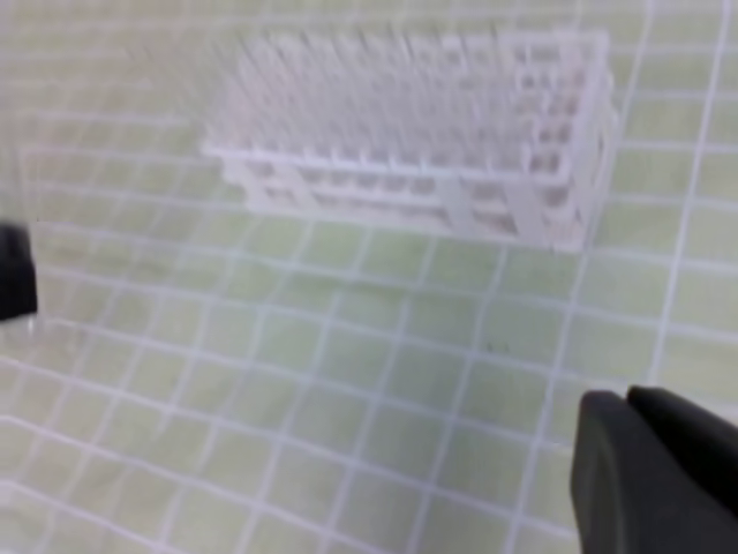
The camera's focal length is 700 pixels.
can see the white lattice holder:
Yes
depth reading for point (45, 510):
44.5 centimeters
